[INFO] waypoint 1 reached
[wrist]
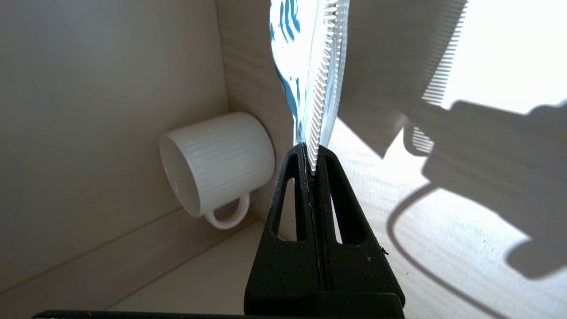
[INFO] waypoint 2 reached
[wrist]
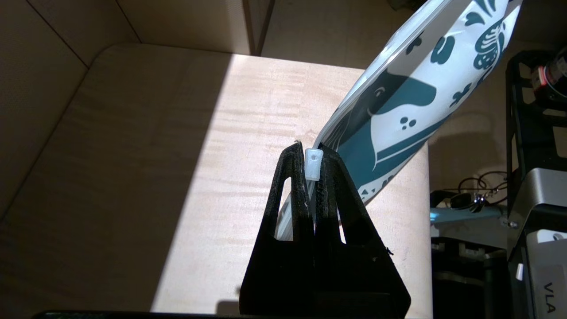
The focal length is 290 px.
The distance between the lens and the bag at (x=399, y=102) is 15cm.
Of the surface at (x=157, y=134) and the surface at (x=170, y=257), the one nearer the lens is the surface at (x=170, y=257).
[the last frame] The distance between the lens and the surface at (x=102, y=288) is 21cm.
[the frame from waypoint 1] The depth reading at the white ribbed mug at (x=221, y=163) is 28cm.
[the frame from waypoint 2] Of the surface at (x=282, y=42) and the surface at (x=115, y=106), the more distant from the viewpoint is the surface at (x=282, y=42).
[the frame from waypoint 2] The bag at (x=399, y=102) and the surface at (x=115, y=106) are 26cm apart.
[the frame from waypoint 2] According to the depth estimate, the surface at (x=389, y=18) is 134cm from the camera.
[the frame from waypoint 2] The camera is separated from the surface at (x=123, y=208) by 24cm.
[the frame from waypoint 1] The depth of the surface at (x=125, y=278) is 31cm.
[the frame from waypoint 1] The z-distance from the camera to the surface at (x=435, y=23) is 16cm.
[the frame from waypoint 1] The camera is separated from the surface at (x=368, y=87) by 21cm.
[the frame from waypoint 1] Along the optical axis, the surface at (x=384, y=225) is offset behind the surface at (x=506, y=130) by 8cm.
